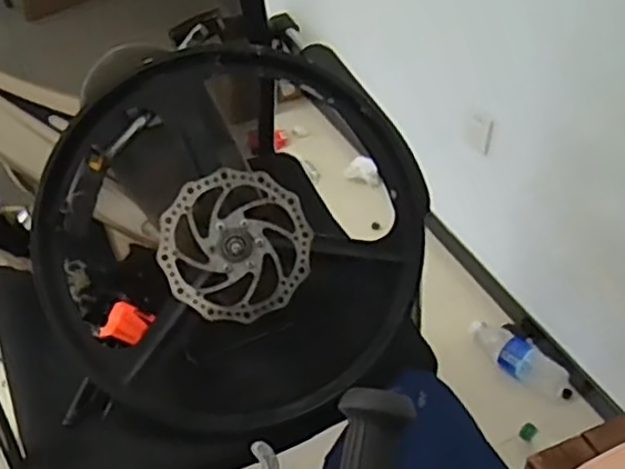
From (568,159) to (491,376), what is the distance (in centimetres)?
47.5

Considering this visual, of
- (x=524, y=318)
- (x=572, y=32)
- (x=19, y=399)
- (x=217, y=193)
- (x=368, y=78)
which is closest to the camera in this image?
(x=217, y=193)

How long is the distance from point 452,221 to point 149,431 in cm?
96.8

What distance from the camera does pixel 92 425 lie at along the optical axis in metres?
0.768

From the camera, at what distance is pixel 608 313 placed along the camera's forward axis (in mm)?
1208

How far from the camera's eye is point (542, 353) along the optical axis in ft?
4.304

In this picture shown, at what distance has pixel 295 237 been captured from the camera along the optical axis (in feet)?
2.331

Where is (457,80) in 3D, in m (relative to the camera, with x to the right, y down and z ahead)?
(0.290, -0.306, 1.396)

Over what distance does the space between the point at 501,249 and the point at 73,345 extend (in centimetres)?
96.0

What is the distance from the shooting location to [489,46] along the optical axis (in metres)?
1.275

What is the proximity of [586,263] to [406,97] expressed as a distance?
57.0 cm

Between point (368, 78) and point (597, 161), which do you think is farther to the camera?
point (368, 78)

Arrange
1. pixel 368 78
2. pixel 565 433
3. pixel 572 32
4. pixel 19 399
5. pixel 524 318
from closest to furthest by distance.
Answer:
pixel 19 399 < pixel 572 32 < pixel 565 433 < pixel 524 318 < pixel 368 78

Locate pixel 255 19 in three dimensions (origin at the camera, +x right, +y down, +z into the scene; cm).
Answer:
(-7.6, -29.0, 94.5)

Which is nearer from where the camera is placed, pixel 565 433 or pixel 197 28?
pixel 197 28

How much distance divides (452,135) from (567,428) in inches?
24.34

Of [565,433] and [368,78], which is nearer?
[565,433]

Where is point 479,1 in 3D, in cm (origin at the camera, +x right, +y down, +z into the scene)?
(29.6, -41.4, 124.6)

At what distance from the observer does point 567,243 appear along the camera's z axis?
124.8cm

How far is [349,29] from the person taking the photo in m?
1.716

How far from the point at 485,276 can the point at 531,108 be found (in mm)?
429

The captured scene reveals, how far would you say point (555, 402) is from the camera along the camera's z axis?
1.311m

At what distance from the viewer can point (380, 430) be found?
0.342 metres
